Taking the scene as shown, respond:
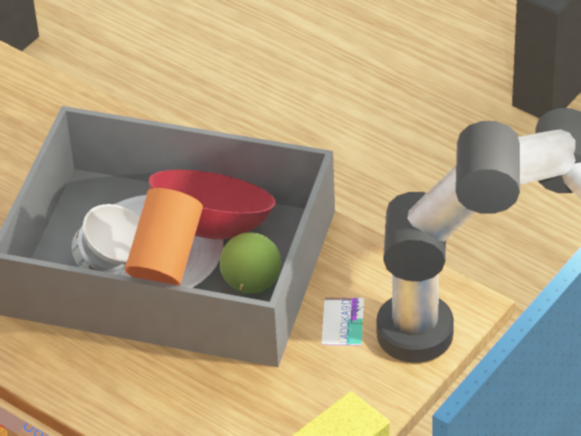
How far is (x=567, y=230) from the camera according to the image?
13.637ft

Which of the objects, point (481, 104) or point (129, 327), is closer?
point (129, 327)

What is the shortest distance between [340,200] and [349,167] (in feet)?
0.29

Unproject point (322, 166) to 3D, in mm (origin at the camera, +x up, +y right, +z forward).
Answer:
(71, 44, 3127)

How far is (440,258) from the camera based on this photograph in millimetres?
2890

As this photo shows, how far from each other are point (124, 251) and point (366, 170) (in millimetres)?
1238

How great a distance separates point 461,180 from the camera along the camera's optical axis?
2.79 m

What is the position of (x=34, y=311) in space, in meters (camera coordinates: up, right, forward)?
(-0.127, -0.350, 3.092)

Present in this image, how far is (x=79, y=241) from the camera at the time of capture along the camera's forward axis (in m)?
3.10

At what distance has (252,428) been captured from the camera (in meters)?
2.97

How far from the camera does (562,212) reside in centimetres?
418.9

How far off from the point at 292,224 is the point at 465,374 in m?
0.82

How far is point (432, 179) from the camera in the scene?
426.1 cm

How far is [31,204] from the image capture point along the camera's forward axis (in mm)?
3149

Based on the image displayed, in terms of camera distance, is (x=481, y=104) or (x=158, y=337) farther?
(x=481, y=104)

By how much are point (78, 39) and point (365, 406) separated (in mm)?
1824

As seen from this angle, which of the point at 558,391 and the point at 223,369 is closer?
the point at 558,391
